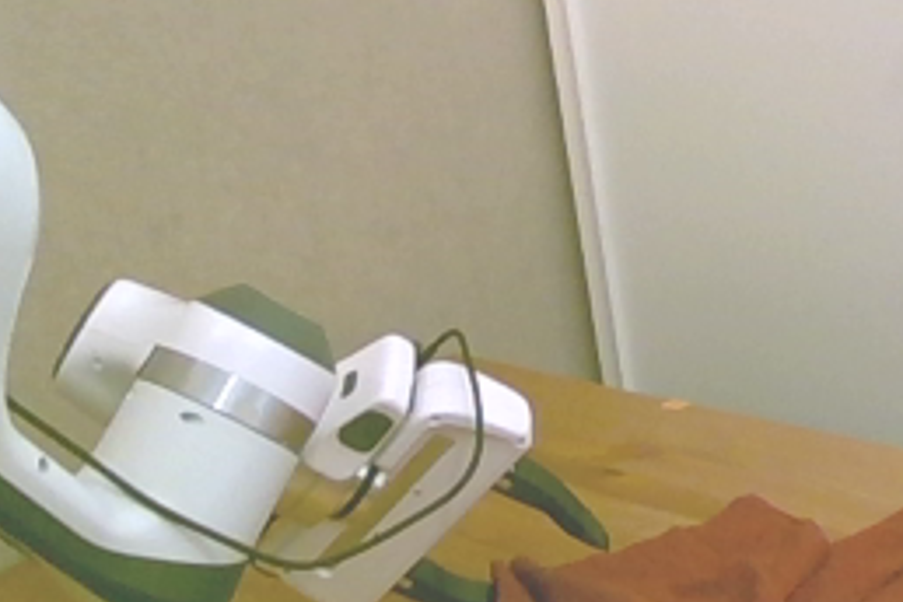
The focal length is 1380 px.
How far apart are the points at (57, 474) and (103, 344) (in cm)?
13.4
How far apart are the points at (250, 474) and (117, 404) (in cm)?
12.0
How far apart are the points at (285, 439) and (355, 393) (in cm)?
10.7
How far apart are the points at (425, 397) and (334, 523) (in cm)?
11.4
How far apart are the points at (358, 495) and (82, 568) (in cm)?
20.8
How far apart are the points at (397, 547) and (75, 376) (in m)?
0.228
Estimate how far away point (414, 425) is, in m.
0.813
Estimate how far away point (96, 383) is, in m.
0.762
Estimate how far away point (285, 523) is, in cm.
87.6
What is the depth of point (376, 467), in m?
0.838
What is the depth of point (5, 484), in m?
0.604
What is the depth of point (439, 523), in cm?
86.6
